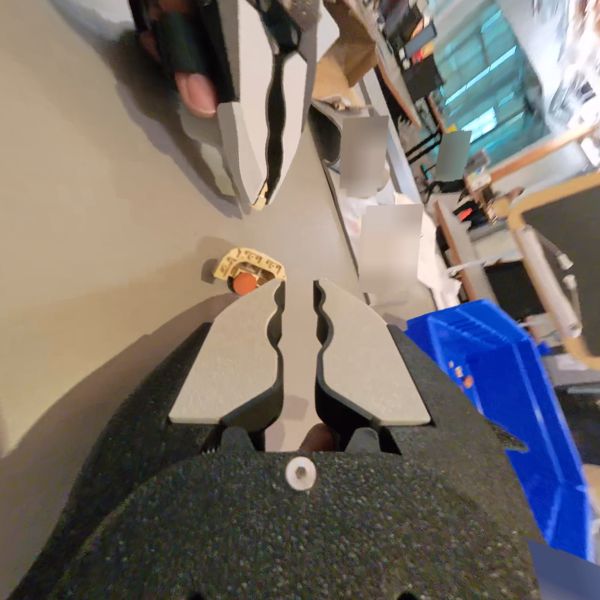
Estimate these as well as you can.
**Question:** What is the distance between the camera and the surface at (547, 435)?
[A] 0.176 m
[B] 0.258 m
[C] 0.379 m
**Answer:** C

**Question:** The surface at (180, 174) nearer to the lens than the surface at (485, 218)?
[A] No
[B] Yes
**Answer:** B

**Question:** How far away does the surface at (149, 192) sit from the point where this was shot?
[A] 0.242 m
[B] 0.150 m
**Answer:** B

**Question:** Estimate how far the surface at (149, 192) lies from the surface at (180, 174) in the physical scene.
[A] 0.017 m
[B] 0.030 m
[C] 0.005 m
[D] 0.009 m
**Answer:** B

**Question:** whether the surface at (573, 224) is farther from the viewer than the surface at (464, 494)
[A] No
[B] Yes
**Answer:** B

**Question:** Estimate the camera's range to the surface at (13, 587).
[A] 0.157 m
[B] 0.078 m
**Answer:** B

